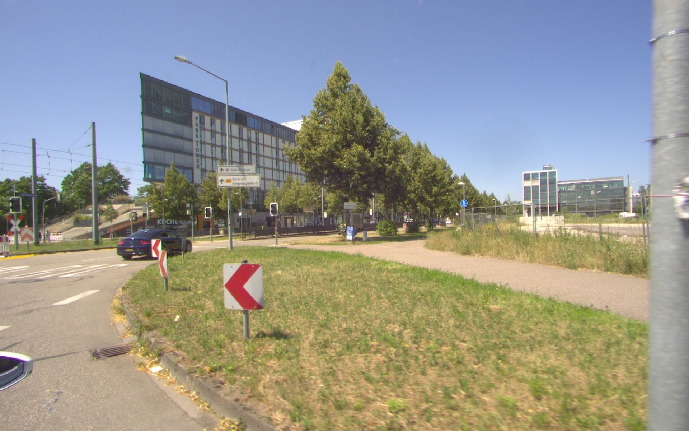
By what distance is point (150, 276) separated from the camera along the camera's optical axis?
8.82 meters

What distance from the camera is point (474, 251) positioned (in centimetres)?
1420

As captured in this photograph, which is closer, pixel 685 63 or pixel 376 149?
pixel 685 63

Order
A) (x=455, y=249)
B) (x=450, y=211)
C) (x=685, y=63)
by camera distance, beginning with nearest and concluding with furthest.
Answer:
1. (x=685, y=63)
2. (x=455, y=249)
3. (x=450, y=211)

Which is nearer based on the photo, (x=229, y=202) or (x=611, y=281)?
(x=611, y=281)

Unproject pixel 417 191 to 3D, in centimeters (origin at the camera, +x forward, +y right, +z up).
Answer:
(4499, 931, 374)

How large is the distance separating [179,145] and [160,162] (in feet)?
19.6

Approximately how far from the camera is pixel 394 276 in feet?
29.0

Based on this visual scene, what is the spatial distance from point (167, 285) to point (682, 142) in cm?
808

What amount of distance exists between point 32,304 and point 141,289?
1.94m

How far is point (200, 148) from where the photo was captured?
75919 millimetres

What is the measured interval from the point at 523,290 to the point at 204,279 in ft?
24.1

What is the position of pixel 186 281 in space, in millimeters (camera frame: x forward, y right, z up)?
(8321, -3745, -1357)

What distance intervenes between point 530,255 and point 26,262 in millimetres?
19633

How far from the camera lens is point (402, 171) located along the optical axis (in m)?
40.0

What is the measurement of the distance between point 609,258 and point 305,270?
8301 mm

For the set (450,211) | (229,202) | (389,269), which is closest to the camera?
(389,269)

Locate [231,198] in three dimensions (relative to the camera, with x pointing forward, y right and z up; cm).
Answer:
(4970, -1596, 323)

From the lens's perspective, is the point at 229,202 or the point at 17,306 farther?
the point at 229,202

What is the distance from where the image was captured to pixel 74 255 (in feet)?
59.4

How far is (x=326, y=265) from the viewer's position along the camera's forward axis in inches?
467

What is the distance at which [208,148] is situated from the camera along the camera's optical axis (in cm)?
7776

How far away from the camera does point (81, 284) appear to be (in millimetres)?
9043
